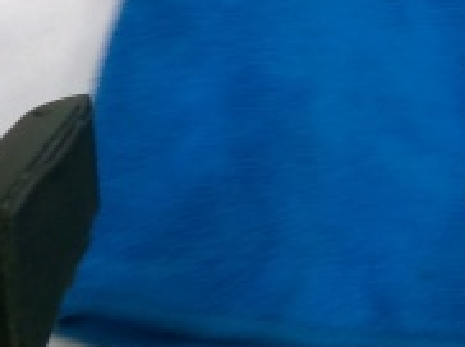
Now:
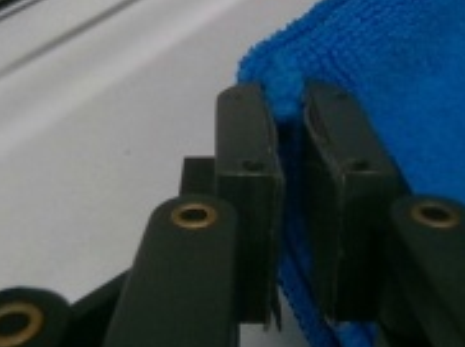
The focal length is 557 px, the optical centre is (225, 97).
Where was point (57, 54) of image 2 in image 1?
out of view
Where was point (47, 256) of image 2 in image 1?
[71, 62]
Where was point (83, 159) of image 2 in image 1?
out of view
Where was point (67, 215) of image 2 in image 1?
[86, 34]
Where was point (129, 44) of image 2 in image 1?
out of view
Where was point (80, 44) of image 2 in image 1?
out of view
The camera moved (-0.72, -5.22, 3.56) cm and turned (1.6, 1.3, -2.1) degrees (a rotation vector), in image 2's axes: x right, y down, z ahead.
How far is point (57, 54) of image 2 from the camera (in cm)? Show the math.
Match in image 1: out of view, so can't triangulate
Depth ≈ 18.7 cm
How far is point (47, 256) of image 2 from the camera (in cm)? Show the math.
Match in image 1: (71, 62)
Lens distortion: small
Without the rotation = (71, 62) rotated by (-1.6, -1.3, 2.1) degrees = (59, 72)
Shift in y = 72 - 256 = -184 px
Pixels from centre = 72 - 97 = -25 px
Depth = (focal length * move down - pixels from centre * move ahead) / shift = (557 * (-5.22) - (-25) * 3.56) / (-184) = (-2907.54 - (-89)) / (-184) = -2818.54 / (-184) = 15.3 cm
